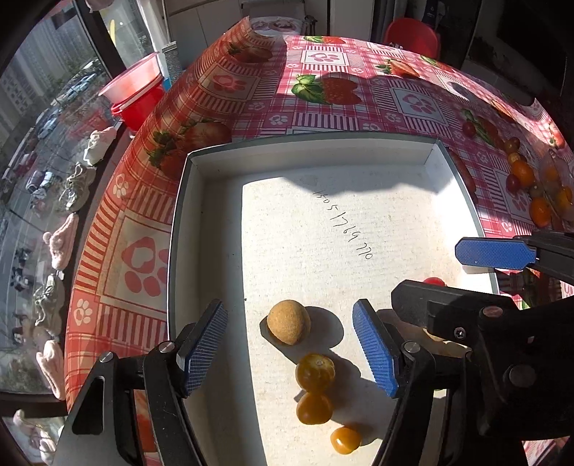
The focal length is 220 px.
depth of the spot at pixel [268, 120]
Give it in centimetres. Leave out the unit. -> 21.5
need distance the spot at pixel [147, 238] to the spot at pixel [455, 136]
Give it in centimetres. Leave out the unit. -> 34.5
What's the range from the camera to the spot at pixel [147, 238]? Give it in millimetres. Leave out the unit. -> 151
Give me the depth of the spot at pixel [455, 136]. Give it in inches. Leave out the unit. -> 7.9
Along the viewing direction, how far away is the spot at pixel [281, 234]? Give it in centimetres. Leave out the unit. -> 15.6
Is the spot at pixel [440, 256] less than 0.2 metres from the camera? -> yes
